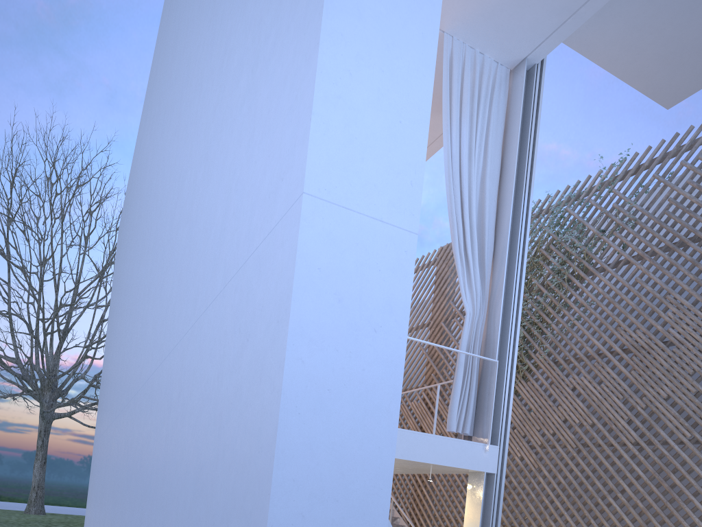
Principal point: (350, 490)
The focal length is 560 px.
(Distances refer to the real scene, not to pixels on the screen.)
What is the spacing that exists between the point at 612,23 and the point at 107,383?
5.00m

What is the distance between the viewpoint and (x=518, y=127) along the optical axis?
3.38 metres

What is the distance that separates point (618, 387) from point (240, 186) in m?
4.23

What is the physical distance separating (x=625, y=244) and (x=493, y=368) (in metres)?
2.43

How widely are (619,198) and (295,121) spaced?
505cm

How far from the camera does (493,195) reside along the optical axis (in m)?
3.44

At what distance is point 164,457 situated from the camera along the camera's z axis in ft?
5.57

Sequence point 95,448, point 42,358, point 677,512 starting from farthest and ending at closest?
point 42,358 → point 95,448 → point 677,512

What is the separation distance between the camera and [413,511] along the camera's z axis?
6.78 metres

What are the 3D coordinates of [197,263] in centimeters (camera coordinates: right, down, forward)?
(-41, -61, 152)

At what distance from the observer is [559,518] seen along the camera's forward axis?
16.3ft

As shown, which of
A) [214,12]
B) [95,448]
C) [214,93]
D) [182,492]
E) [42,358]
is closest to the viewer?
[182,492]

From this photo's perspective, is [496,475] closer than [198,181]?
No

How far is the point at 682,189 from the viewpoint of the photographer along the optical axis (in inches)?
173

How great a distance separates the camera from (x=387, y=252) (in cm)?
85

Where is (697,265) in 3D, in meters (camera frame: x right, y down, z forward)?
(2.57, -1.67, 4.18)

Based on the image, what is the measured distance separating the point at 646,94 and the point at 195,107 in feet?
11.5

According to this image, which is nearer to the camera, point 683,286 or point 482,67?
point 482,67

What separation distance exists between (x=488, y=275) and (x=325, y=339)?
2990 millimetres

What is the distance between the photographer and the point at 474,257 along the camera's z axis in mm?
3381

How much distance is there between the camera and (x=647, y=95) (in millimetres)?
3862

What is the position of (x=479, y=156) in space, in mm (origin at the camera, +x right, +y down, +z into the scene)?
(779, -2024, 3417)
